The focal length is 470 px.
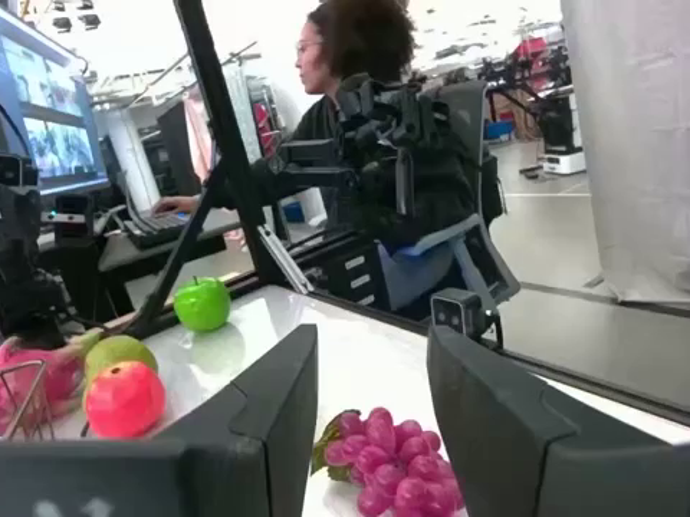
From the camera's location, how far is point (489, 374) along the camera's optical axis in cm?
7.9

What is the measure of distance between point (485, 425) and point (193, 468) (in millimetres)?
54

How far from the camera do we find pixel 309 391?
8.4 cm

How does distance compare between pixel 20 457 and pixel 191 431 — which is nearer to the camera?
pixel 20 457

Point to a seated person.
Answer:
(361,43)

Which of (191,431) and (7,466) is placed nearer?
(7,466)

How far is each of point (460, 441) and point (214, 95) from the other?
709 mm

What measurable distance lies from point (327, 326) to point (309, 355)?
42.9 centimetres

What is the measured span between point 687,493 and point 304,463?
2.37 inches

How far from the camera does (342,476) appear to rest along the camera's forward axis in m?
0.289

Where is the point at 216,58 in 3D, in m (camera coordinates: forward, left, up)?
(0.681, 0.190, 0.296)

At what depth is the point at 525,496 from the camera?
6.4 cm

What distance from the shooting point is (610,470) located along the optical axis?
0.048m

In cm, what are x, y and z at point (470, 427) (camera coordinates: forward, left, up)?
(8.1, -2.2, -2.9)

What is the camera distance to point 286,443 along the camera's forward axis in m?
0.067

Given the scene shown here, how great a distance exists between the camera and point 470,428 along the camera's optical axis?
0.266ft

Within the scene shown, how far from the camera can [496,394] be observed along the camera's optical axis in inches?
2.84
